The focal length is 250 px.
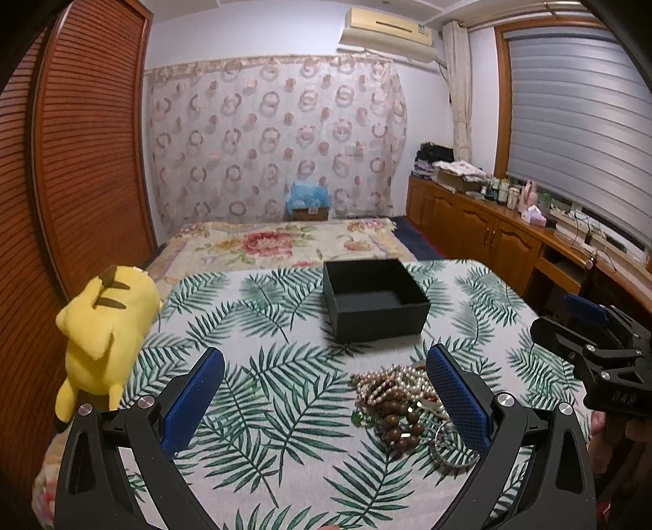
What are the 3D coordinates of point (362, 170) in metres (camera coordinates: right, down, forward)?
(0.329, -0.971, 2.108)

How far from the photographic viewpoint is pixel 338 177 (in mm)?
2126

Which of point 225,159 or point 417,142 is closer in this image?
point 225,159

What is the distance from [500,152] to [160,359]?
7.612 feet

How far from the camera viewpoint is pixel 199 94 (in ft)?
4.826

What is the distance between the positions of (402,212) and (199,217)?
77.75 inches

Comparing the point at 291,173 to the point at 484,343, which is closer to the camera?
the point at 484,343

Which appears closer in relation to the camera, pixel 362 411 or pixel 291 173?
pixel 362 411

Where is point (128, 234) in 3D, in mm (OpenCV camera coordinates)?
(-921, -203, 895)

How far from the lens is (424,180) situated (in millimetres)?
2041

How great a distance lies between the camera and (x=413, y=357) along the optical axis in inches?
11.96

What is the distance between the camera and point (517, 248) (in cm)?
113.5

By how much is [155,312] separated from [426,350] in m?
0.690

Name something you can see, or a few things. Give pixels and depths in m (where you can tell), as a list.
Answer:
- flowered bed cover [285,241]: 1.303 m
- wooden wardrobe [82,143]
- yellow plush toy [102,334]

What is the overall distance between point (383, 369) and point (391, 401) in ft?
0.245

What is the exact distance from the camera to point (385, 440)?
20.8 centimetres

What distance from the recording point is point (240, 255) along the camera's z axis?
1.149 metres

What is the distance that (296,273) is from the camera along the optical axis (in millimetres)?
469
